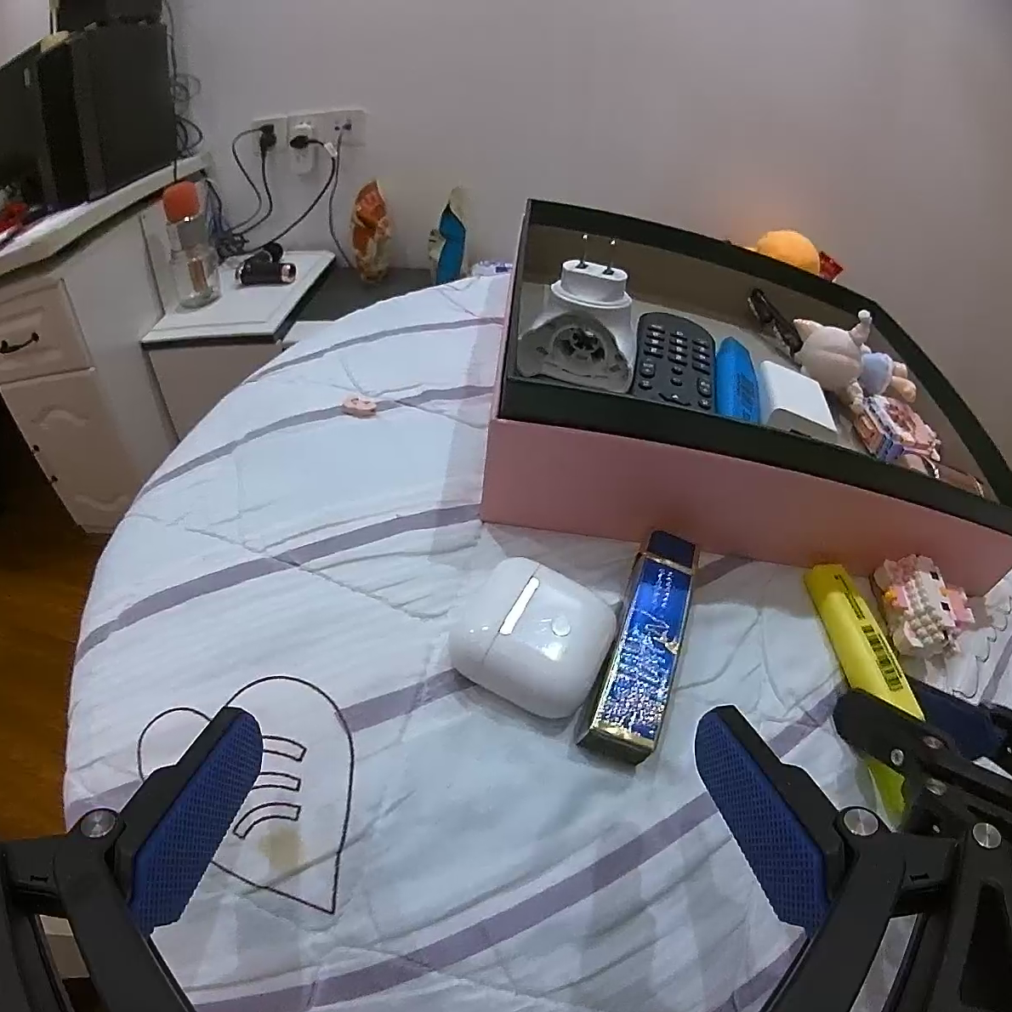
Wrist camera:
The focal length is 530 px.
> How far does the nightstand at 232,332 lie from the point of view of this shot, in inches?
31.0 inches
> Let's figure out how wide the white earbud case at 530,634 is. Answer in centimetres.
4.1 centimetres
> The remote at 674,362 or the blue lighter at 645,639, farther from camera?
the remote
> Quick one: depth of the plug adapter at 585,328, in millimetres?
215 millimetres
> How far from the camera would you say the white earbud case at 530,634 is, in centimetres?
14.0 centimetres
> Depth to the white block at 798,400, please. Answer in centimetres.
21.5 centimetres
